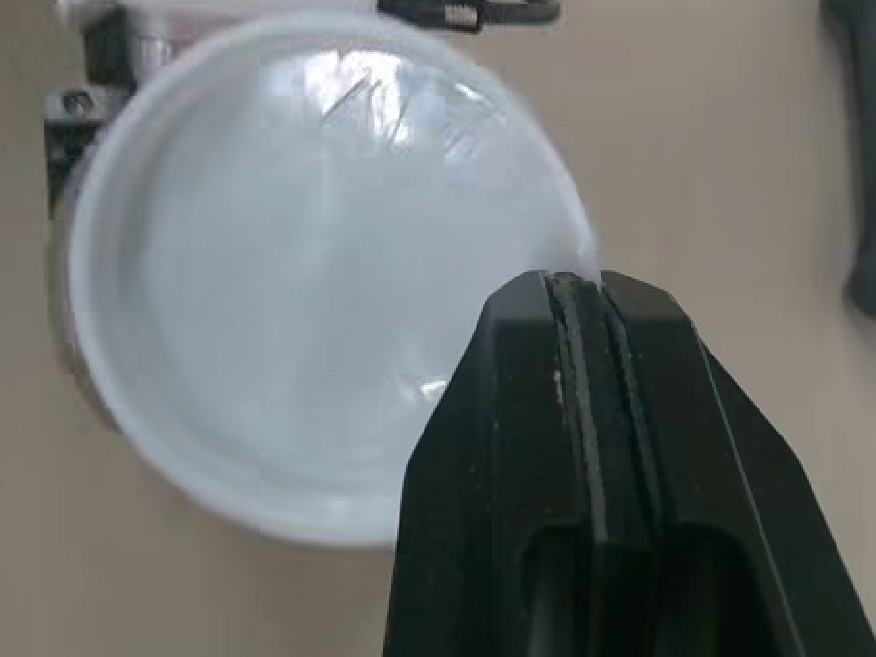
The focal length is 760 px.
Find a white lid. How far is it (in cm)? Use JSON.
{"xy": [310, 201], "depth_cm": 10.7}
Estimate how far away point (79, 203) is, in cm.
9.3
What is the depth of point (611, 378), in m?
0.069
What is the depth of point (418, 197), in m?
0.109
